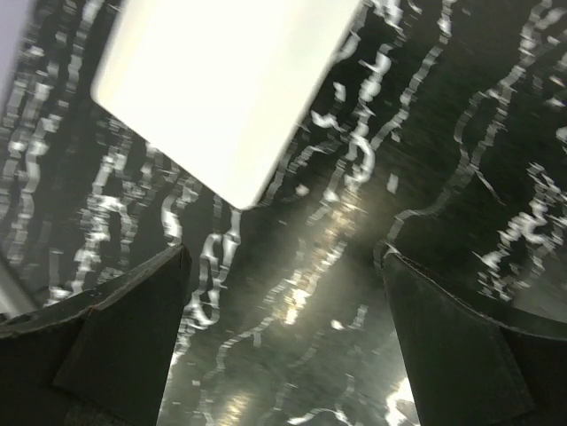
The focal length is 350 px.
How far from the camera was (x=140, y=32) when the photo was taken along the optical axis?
309mm

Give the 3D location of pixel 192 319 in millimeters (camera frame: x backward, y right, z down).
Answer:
(-276, -75, 81)

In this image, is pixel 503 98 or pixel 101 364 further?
pixel 503 98

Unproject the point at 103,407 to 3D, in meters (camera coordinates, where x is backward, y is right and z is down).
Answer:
(-0.083, -0.045, 0.046)

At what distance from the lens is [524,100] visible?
0.582ft

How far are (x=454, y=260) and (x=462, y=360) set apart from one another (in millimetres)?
116

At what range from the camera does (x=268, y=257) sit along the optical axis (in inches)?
9.64

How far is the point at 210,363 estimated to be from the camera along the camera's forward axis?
26.7cm

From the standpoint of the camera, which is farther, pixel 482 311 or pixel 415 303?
pixel 415 303

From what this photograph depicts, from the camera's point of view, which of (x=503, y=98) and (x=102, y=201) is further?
(x=102, y=201)

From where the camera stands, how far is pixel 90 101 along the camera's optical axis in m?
0.340

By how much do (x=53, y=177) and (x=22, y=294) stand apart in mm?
143

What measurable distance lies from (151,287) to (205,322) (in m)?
0.174

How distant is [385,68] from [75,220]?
320mm

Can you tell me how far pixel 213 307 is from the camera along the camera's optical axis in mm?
267

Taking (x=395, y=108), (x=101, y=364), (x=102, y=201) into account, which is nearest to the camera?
(x=101, y=364)

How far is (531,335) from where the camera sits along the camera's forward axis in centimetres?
6.1

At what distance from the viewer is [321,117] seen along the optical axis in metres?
0.229

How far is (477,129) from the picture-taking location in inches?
7.36

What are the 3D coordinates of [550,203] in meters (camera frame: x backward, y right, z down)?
(-0.172, 0.132, -0.007)

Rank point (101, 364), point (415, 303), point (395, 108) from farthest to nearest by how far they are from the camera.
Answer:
point (395, 108), point (415, 303), point (101, 364)

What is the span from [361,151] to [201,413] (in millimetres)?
232

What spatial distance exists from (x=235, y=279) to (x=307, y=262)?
6.1cm
